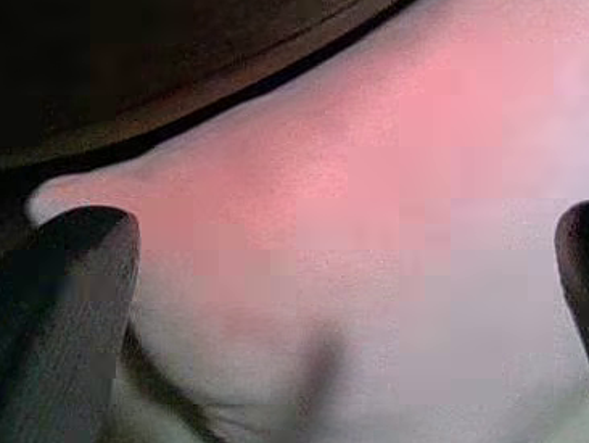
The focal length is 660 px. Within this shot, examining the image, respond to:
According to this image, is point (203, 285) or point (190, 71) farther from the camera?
point (203, 285)

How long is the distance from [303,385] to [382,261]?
0.055 meters

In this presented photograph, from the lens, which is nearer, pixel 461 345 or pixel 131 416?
pixel 461 345

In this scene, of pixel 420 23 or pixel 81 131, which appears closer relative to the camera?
pixel 81 131

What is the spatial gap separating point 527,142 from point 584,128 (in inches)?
1.15

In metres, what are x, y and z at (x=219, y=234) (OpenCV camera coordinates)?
(-0.026, 0.004, 0.229)

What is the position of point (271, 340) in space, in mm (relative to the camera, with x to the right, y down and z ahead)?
(-8, 42, 237)

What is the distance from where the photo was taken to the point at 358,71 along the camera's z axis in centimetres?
25.1

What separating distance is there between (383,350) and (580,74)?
0.447ft

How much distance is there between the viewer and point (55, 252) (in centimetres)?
8.2

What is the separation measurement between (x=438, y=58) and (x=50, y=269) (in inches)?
8.21

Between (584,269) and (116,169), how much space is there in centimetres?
17.5

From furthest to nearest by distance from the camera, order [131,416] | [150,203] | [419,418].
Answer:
[131,416]
[419,418]
[150,203]

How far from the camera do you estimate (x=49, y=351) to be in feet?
0.233

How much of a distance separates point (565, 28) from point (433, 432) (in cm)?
17.7

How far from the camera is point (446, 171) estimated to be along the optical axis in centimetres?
24.4

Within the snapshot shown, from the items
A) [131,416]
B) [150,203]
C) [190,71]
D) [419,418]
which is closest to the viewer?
[190,71]

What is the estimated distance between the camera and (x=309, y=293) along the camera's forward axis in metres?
0.235

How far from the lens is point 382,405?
0.263m

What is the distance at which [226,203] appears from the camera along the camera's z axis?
0.230m

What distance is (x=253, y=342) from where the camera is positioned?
236 millimetres

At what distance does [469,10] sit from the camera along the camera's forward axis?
26.9 cm

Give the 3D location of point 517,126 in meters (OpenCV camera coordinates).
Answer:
(0.086, -0.037, 0.253)
